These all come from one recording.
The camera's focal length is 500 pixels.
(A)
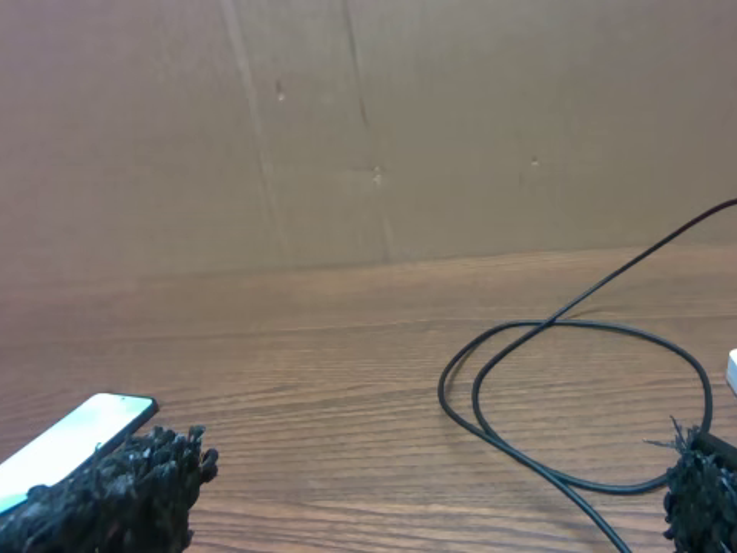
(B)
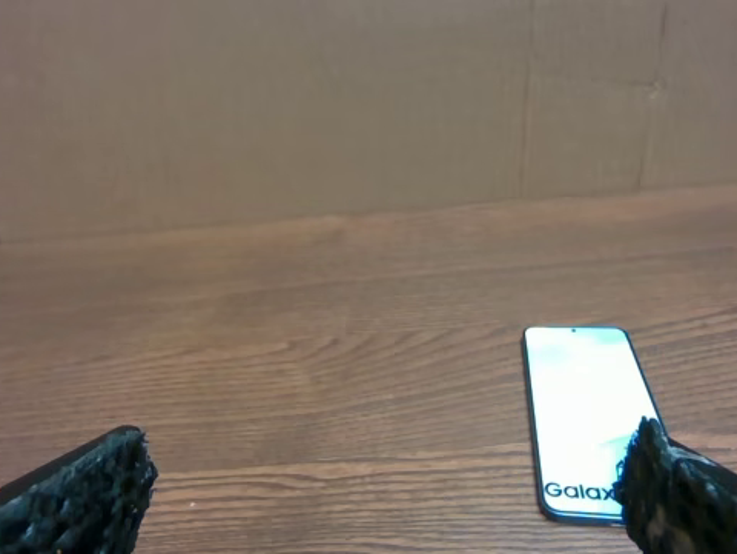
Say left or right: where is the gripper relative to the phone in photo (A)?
right

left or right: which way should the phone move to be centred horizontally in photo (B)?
left

